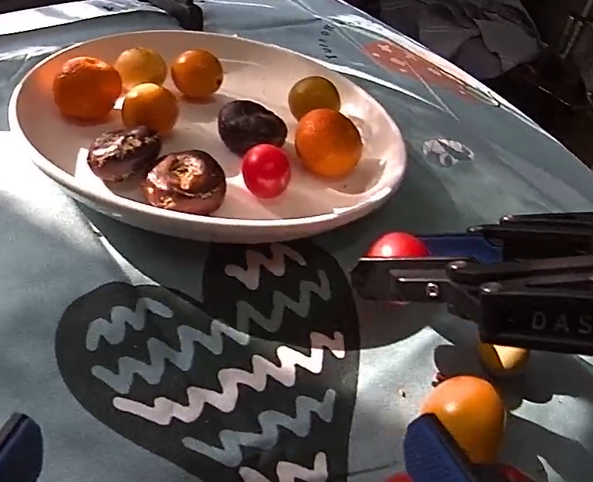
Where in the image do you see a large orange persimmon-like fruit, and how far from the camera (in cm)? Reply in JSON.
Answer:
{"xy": [467, 416], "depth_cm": 17.1}

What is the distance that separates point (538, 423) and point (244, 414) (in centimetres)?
15.5

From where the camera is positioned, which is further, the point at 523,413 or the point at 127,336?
the point at 523,413

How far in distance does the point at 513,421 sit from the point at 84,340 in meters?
0.21

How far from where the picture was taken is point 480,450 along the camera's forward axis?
0.17 m

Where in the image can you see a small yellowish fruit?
[504, 358]

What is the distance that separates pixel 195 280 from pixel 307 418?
0.08 m

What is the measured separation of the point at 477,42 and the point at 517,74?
0.14m

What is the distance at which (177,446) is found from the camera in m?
0.16

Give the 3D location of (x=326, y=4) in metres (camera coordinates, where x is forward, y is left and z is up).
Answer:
(0.605, -0.052, 0.330)

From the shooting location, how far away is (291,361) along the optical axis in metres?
0.21

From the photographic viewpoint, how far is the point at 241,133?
11.23 inches

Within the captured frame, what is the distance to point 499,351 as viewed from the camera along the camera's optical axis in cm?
22.0

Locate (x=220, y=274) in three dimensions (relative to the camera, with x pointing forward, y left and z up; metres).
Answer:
(0.228, 0.037, -0.016)

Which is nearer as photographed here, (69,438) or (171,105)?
(69,438)

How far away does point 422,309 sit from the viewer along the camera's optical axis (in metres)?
0.25

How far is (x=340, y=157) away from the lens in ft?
0.94

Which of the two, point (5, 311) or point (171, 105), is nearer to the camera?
point (5, 311)

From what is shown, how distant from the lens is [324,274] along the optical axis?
24.6cm
